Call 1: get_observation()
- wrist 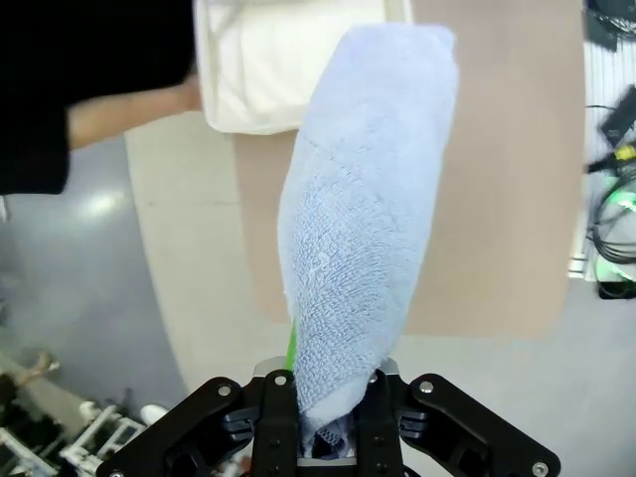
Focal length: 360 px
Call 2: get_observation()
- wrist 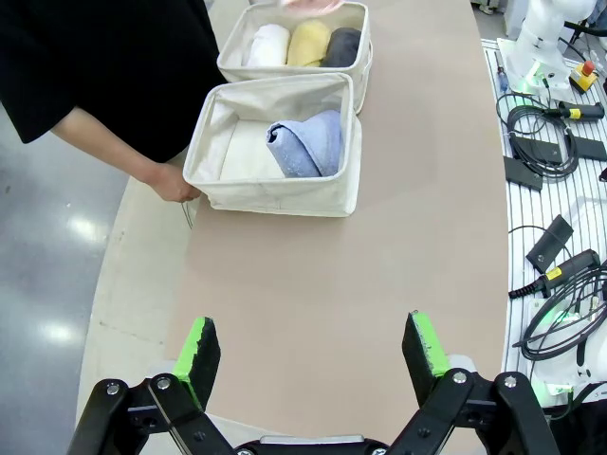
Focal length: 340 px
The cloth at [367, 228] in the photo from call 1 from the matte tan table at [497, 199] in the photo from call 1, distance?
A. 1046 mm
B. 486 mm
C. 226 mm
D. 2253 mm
B. 486 mm
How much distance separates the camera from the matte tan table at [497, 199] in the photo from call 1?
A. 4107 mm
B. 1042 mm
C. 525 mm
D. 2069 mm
C. 525 mm
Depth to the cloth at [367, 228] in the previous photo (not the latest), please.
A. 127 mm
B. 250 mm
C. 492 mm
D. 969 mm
A. 127 mm
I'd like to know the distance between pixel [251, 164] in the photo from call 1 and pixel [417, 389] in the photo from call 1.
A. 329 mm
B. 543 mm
B. 543 mm
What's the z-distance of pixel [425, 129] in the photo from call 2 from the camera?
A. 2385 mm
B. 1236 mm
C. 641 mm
C. 641 mm
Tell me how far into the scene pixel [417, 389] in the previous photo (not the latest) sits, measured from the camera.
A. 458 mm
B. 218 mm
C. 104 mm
C. 104 mm
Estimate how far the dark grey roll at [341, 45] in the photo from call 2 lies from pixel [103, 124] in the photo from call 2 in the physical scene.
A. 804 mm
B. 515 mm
B. 515 mm
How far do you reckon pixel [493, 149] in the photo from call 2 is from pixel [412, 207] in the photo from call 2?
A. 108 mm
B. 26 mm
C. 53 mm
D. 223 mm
D. 223 mm
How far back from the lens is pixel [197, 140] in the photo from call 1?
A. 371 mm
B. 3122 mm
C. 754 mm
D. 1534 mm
D. 1534 mm
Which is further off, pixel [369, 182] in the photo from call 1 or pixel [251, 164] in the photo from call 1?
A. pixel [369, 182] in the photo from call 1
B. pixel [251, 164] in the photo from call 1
B. pixel [251, 164] in the photo from call 1
